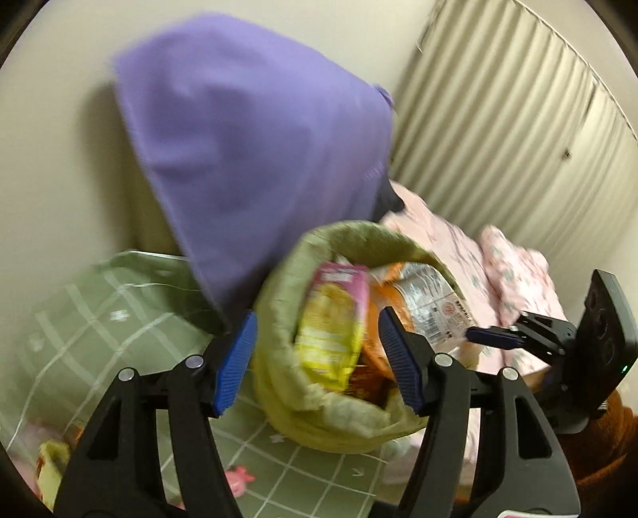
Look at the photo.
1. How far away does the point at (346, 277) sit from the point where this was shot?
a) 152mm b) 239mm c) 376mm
b
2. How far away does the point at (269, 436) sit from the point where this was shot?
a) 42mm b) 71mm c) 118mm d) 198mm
d
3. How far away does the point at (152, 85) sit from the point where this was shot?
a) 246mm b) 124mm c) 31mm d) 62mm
b
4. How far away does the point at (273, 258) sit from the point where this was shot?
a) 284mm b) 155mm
a
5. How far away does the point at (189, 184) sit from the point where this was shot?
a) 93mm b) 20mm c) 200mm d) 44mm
c
